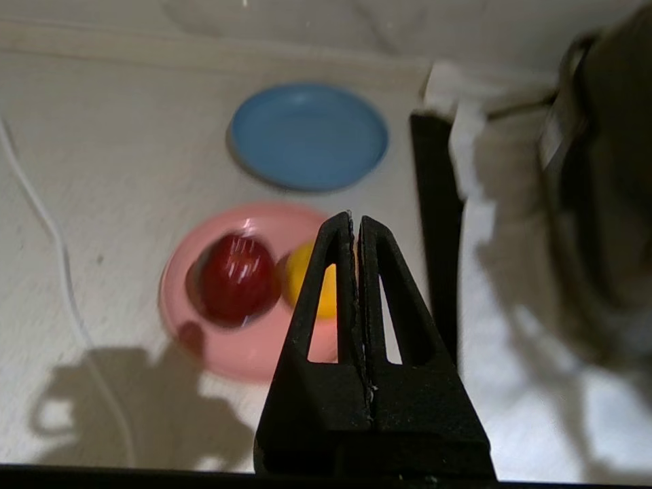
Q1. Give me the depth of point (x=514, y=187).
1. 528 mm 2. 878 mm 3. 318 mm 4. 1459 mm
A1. 1

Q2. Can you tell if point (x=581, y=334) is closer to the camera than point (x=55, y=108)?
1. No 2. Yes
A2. 2

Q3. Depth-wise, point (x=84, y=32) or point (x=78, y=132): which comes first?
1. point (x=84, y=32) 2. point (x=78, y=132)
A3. 2

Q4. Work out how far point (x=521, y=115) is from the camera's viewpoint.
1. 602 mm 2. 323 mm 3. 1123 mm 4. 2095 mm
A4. 1

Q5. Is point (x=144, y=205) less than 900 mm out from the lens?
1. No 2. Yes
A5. 2

